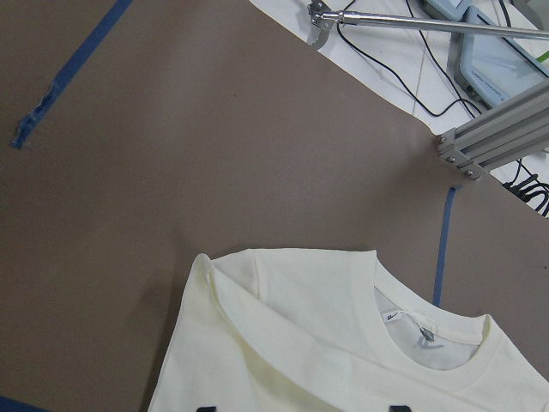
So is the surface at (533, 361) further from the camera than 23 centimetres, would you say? yes
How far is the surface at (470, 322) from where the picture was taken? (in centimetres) 42.8 centimetres
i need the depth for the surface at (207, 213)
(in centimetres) 32.3 centimetres
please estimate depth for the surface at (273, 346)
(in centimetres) 31.4 centimetres
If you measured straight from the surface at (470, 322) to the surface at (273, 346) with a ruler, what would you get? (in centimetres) 24.0 centimetres
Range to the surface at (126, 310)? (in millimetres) 273 millimetres
